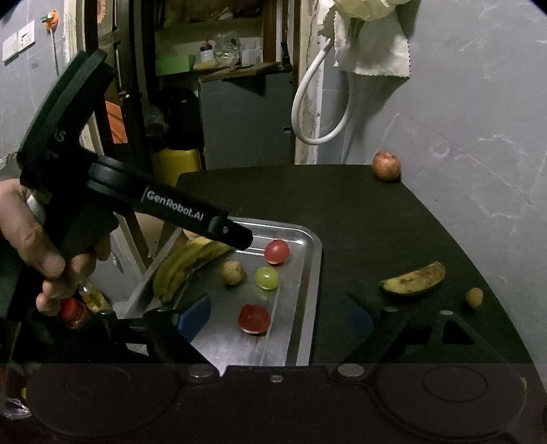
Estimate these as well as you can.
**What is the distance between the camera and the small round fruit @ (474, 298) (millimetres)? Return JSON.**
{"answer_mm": 251}

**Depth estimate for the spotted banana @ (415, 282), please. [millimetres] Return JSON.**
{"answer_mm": 266}

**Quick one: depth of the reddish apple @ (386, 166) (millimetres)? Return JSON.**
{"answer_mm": 483}

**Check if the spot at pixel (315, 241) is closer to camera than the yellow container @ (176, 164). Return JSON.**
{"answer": true}

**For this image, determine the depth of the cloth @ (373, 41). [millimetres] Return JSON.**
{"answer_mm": 408}

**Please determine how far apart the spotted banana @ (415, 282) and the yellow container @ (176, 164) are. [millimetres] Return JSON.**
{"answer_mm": 1653}

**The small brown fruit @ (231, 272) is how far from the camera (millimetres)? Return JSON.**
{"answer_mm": 285}

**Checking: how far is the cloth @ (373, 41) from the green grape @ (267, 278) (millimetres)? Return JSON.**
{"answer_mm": 531}

